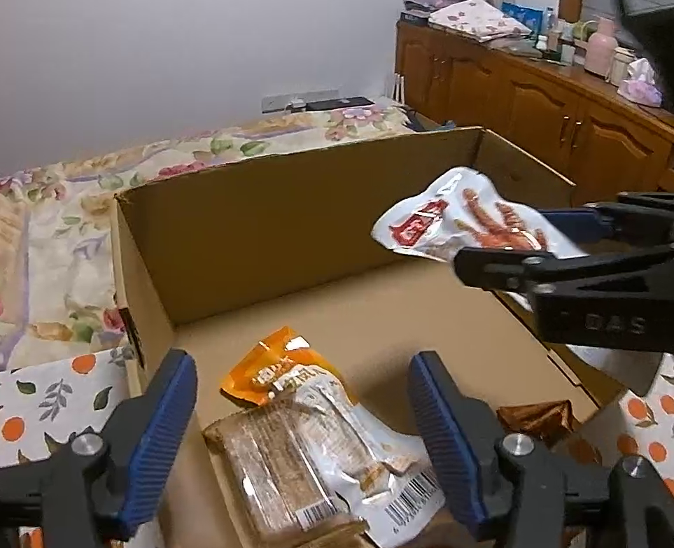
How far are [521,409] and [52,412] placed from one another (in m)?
0.325

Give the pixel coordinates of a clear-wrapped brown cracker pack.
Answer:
(283, 473)

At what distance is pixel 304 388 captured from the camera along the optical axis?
0.264m

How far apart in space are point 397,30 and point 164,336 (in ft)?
7.319

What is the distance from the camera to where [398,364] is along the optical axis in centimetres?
30.6

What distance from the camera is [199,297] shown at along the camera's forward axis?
312 mm

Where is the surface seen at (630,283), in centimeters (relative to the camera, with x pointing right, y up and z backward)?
(9.9, -0.5, -12.1)

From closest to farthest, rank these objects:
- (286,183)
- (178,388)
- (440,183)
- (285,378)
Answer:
1. (178,388)
2. (440,183)
3. (285,378)
4. (286,183)

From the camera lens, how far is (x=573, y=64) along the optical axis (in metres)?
1.456

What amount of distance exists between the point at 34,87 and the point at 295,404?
1891 mm

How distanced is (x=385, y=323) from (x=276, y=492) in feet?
0.544

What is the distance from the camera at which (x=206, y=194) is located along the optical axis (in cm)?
26.9

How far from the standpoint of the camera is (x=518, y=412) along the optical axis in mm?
260

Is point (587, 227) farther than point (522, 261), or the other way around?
point (587, 227)

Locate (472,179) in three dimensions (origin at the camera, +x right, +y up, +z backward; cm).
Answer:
(8.1, 5.5, -24.2)

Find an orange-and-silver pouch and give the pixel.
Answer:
[307,392]

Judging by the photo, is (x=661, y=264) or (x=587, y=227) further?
(x=587, y=227)

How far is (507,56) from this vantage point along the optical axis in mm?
1445

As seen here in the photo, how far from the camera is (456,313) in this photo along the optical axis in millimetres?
347

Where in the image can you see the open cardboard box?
(279,232)
